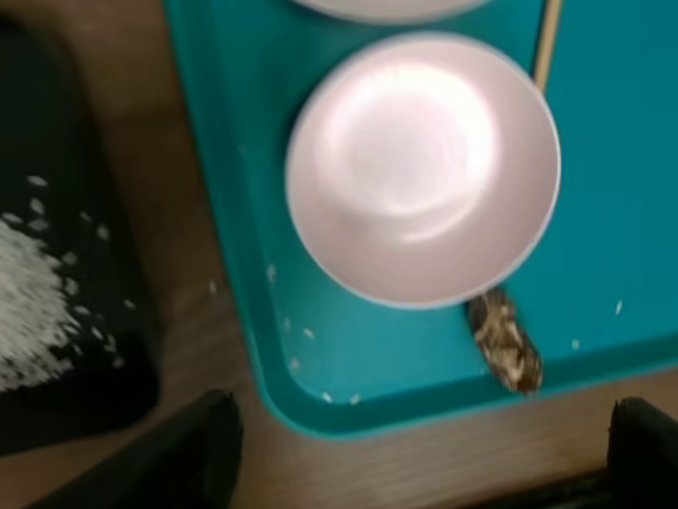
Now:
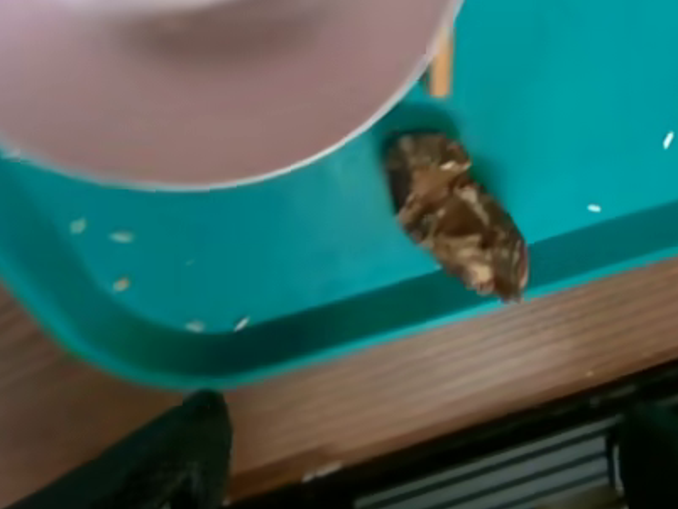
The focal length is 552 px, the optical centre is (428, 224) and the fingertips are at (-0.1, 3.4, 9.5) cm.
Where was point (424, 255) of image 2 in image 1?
[480, 362]
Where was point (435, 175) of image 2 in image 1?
[496, 313]
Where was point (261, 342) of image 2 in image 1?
[366, 412]
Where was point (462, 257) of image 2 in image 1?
[505, 363]
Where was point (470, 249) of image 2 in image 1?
[511, 358]
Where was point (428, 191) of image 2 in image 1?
[492, 322]
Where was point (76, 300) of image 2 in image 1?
[271, 368]
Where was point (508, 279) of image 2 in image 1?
[531, 378]
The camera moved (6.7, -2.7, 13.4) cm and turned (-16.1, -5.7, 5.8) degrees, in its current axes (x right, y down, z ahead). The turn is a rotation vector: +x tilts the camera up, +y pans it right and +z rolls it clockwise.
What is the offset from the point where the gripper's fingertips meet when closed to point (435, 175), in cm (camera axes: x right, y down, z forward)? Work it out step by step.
In image 1: (496, 313)
Lens distortion: small
Without the rotation = (496, 313) rotated by (16.1, 5.7, -5.8) degrees = (553, 147)
Disparity in x = 553 - 435 = 118 px
Pixels from centre = 553 - 428 = 125 px
Depth = (focal length * move right - pixels from centre * move ahead) / disparity = (552 * 6.7 - 125 * 13.4) / 118 = (3698.4 - 1675) / 118 = 2023.4 / 118 = 17.1 cm
Right of the camera = (x - centre x) * depth / focal length = (435 - 428) * 17.1 / 552 = 0.2 cm
Down from the camera = (y - centre y) * depth / focal length = (175 - 224) * 17.1 / 552 = -1.5 cm
Offset = (right, down, depth) - fingertips = (0.2, -1.5, 17.1) - (-0.1, 3.4, 9.5) = (0.3, -4.9, 7.6) cm
Between the fingers? no
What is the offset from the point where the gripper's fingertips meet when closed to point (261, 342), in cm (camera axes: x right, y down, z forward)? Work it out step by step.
In image 1: (366, 412)
Lens distortion: small
Without the rotation = (366, 412) rotated by (16.1, 5.7, -5.8) degrees = (434, 252)
Disparity in x = 434 - 261 = 173 px
Pixels from centre = 434 - 428 = 6 px
Depth = (focal length * move right - pixels from centre * move ahead) / disparity = (552 * 6.7 - 6 * 13.4) / 173 = (3698.4 - 80.4) / 173 = 3618 / 173 = 20.9 cm
Right of the camera = (x - centre x) * depth / focal length = (261 - 428) * 20.9 / 552 = -6.3 cm
Down from the camera = (y - centre y) * depth / focal length = (342 - 224) * 20.9 / 552 = 4.5 cm
Offset = (right, down, depth) - fingertips = (-6.3, 4.5, 20.9) - (-0.1, 3.4, 9.5) = (-6.2, 1.1, 11.4) cm
Between the fingers? no
